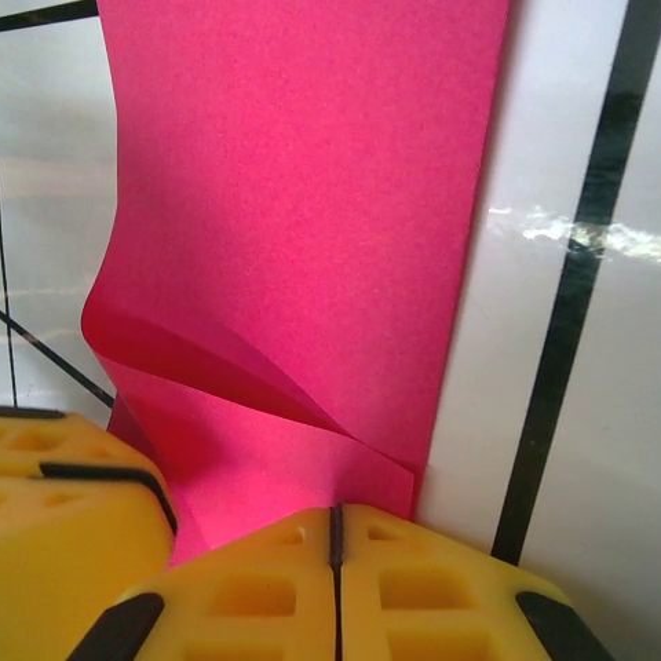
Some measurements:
[INFO] Vertical TCP aim correction toward the pink sheet seen at x=269, y=310 (wrist cam): up
[INFO] L/R of the pink sheet seen at x=269, y=310 w.r.t. gripper: left
